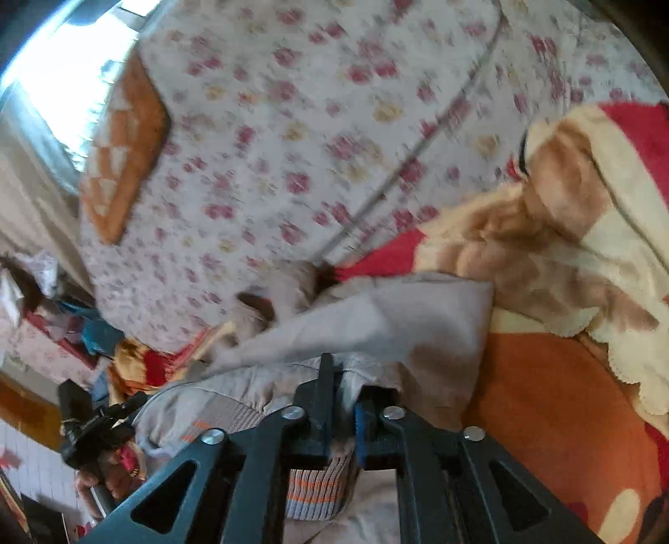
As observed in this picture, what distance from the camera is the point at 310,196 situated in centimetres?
25.9

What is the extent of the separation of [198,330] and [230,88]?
16.90 inches

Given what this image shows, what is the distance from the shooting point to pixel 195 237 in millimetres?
349

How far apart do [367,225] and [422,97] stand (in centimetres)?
14.4

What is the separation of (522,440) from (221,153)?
0.41 m

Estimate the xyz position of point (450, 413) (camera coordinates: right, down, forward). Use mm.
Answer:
(61, 63, 120)

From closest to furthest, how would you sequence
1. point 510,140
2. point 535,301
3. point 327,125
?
point 535,301 < point 510,140 < point 327,125

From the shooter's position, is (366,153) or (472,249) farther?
(366,153)

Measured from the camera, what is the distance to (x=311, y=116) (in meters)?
0.22

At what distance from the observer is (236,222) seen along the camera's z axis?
0.31 meters

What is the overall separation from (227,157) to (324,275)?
7.93 inches

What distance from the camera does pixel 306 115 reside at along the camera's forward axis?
0.738 feet

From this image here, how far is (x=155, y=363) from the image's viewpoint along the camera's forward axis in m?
0.59

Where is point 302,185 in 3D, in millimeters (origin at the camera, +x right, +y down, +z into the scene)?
(-36, -118, 257)

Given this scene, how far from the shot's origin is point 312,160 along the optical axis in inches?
9.51

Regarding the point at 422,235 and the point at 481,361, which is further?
the point at 422,235

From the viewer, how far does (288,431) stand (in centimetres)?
7.3
